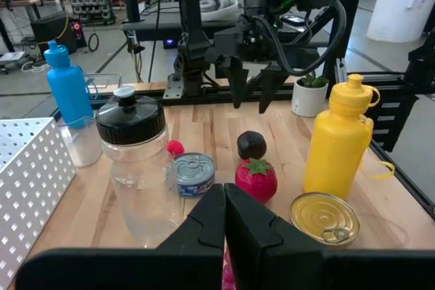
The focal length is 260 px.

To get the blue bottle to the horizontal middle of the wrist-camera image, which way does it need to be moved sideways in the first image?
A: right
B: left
A: right
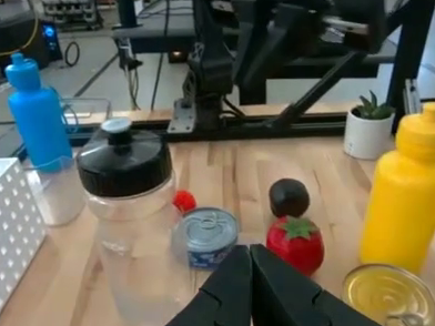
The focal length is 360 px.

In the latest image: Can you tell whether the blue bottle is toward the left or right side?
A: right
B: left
B: left
